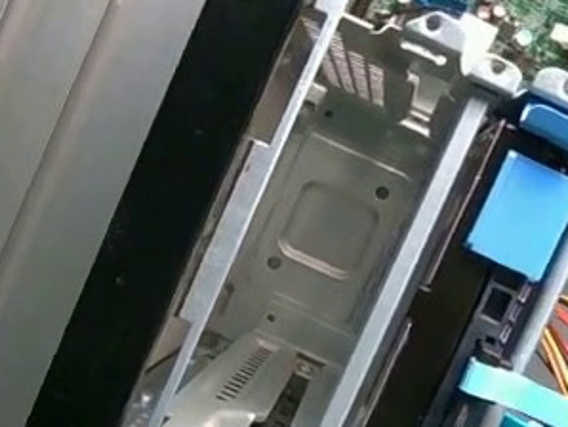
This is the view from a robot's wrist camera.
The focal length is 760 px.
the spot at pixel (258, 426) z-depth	22.7cm
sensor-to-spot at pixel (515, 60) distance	31.0cm
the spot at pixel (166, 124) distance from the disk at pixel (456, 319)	8.2cm
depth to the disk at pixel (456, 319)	18.2cm
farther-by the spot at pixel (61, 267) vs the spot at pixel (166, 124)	18.9cm
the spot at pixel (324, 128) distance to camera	33.6cm
